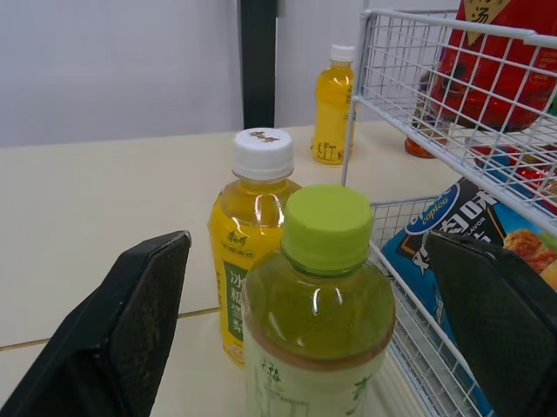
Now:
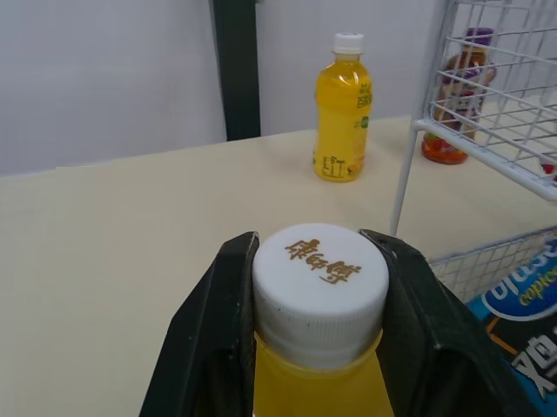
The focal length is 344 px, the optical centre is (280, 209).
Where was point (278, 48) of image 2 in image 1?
[293, 55]
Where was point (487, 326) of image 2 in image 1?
[403, 242]
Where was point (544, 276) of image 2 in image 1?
[437, 205]
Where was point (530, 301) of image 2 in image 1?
[427, 221]
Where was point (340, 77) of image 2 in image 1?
[335, 79]
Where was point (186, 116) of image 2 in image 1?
[210, 108]
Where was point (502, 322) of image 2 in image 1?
[411, 237]
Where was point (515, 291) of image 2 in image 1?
[421, 217]
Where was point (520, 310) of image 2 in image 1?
[421, 228]
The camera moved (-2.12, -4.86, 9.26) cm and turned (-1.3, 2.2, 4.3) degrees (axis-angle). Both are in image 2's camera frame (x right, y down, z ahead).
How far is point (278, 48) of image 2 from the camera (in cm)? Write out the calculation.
In image 1: (293, 55)
Lens distortion: small
Without the rotation = (293, 55) rotated by (1.3, -2.2, -4.3) degrees = (268, 45)
Disparity in x = 268 − 278 = -10 px
Pixels from centre = 268 − 280 = -12 px
Depth = (focal length × move right − pixels from centre × move ahead) ÷ disparity = (344 × (-2.12) − (-12) × 9.26) ÷ (-10) = (-729.28 − (-111.12)) ÷ (-10) = -618.16 ÷ (-10) = 61.8 cm
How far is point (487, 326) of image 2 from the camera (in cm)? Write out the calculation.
In image 1: (403, 242)
Lens distortion: small
Without the rotation = (403, 242) rotated by (1.3, -2.2, -4.3) degrees = (390, 225)
Disparity in y = 225 − 326 = -101 px
Pixels from centre = 225 − 209 = 16 px
Depth = (focal length × move down − pixels from centre × move ahead) ÷ disparity = (344 × (-4.86) − 16 × 9.26) ÷ (-101) = (-1671.84 − 148.16) ÷ (-101) = -1820 ÷ (-101) = 18.0 cm
